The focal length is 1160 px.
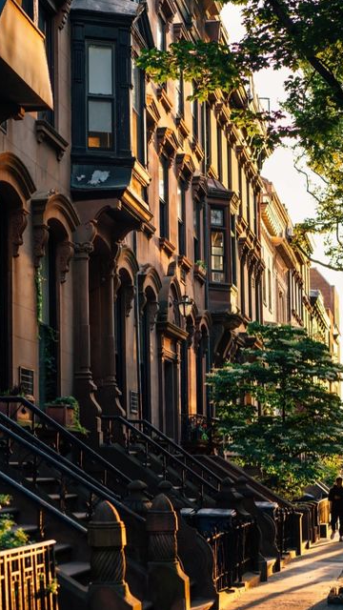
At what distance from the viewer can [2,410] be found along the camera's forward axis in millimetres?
15348

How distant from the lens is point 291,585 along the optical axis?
1812cm

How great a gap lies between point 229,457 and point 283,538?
35.2 feet

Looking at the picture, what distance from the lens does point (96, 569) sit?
964cm

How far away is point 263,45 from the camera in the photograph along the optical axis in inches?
734

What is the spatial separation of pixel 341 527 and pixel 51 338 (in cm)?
1559

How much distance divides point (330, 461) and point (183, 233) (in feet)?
26.0

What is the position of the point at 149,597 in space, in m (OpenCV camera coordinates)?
(-0.23, 2.98, 11.82)

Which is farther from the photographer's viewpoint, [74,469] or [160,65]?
[160,65]

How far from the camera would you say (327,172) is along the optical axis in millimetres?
29500

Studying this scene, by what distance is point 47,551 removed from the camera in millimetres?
8538

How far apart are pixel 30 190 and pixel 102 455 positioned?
445cm

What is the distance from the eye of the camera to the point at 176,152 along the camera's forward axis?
28711 millimetres

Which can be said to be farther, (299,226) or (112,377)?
(299,226)

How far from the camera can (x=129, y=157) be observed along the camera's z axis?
1973 cm

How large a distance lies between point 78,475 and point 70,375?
6300 millimetres

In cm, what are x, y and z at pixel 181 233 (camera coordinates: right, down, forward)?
(26, -186, 3014)

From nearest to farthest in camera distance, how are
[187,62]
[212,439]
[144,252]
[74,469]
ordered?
[74,469] < [187,62] < [144,252] < [212,439]

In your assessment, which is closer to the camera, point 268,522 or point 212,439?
point 268,522

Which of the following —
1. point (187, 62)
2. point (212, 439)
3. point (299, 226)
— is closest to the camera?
point (187, 62)

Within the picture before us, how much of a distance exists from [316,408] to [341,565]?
26.5ft

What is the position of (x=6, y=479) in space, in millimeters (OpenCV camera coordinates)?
(-1483, 1568, 10430)

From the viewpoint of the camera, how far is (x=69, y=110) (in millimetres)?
19549
